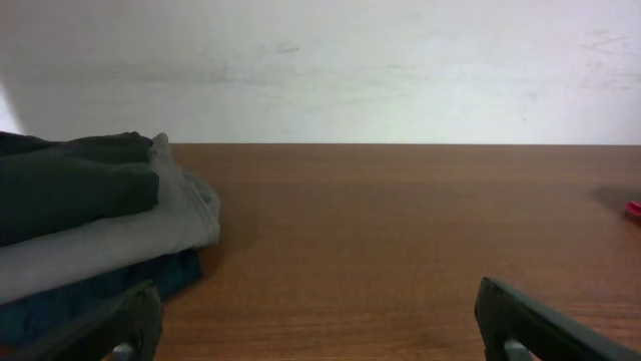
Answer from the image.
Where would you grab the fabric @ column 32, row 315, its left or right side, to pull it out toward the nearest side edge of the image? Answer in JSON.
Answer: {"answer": "left"}
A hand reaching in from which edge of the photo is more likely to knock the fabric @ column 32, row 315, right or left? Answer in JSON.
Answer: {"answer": "left"}
